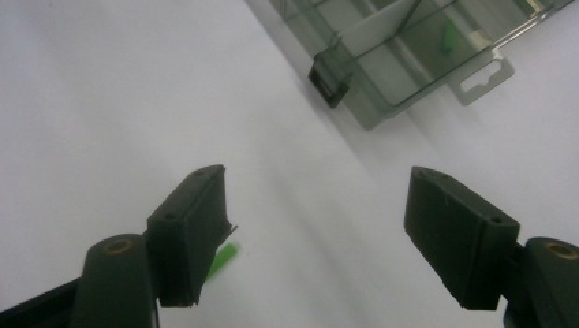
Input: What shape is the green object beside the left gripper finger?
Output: It looks like a short, thin stick.
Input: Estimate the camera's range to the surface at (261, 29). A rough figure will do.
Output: About 8 in.
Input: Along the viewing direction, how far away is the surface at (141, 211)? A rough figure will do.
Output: 7 in, roughly.
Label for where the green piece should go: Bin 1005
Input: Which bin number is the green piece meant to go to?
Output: Bin 1005
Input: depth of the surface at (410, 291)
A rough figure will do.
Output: Estimated at 7 in.
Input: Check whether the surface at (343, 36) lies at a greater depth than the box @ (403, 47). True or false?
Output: false
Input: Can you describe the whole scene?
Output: Two dark gripper fingers reach in from the lower left and lower right over a plain white surface. A see-through case with compartments sits at the top right, with something small and green visible in it. Another small green object lies by the left finger.
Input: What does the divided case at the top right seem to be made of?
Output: It seems to be made of clear plastic.
